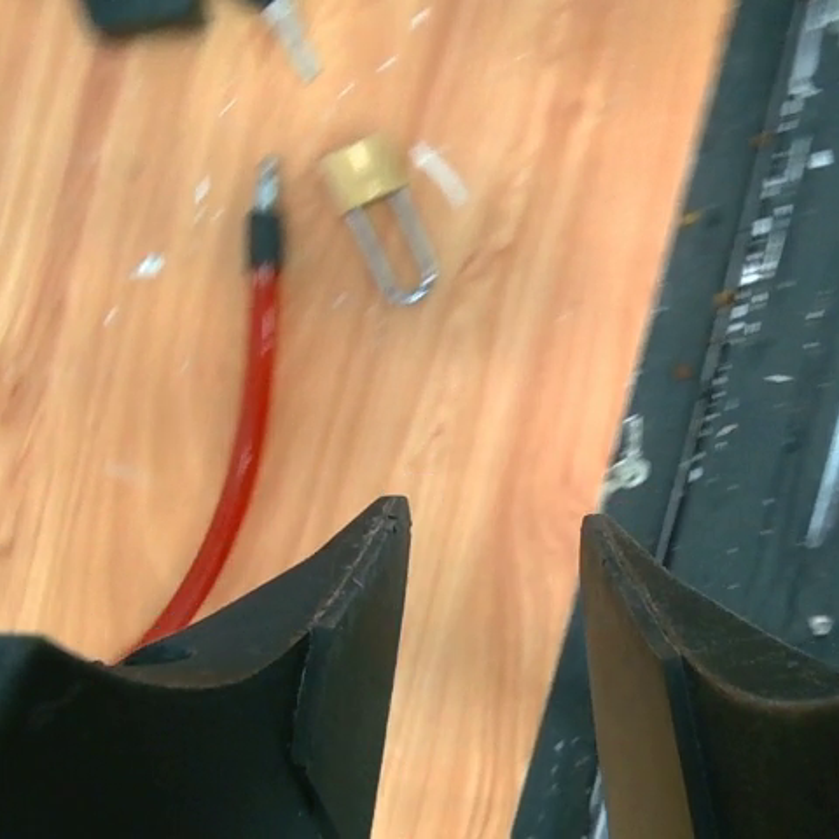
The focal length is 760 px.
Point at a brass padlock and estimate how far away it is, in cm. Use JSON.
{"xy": [366, 165], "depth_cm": 32.9}
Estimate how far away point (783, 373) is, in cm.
35.5
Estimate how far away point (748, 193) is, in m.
0.35
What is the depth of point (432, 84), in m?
0.34
